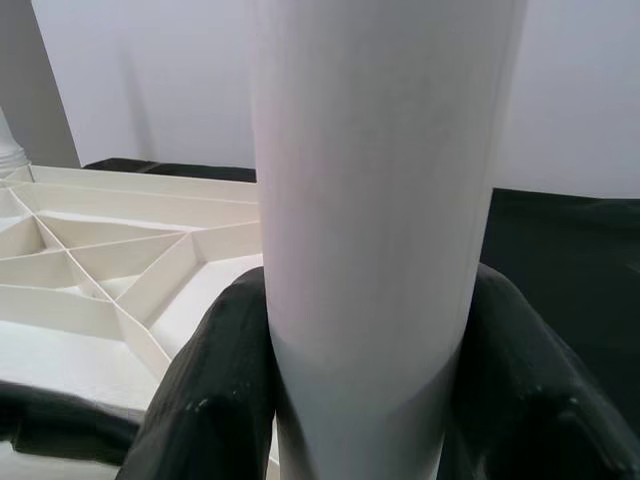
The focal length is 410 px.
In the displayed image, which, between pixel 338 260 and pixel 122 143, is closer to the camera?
pixel 338 260

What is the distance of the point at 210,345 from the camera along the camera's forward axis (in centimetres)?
6.0

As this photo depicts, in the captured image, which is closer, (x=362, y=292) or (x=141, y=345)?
(x=362, y=292)

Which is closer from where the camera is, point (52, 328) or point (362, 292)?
point (362, 292)

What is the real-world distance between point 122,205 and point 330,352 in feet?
1.578

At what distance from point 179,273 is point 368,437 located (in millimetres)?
353

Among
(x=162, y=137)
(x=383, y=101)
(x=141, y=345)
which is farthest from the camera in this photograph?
(x=162, y=137)

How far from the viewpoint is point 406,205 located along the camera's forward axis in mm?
53

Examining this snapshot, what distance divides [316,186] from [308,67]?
0.050ft

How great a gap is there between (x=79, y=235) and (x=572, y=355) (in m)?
0.470

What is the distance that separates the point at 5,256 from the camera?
1.260 ft

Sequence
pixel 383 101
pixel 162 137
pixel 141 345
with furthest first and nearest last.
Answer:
pixel 162 137 → pixel 141 345 → pixel 383 101

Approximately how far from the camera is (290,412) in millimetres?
70

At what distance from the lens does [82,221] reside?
1.427ft

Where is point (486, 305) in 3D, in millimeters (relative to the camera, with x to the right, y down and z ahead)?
(27, 11, 66)

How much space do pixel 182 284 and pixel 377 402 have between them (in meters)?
0.344

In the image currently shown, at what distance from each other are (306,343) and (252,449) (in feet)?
0.054

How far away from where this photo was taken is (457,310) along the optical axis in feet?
0.204

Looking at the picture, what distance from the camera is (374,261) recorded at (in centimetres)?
5.5

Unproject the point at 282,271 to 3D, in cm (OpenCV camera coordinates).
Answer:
(-0.6, 0.5, 6.0)

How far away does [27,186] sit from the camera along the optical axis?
501 mm

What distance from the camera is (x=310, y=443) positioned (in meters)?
0.070

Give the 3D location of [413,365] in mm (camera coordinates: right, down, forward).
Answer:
(14, 20, 61)
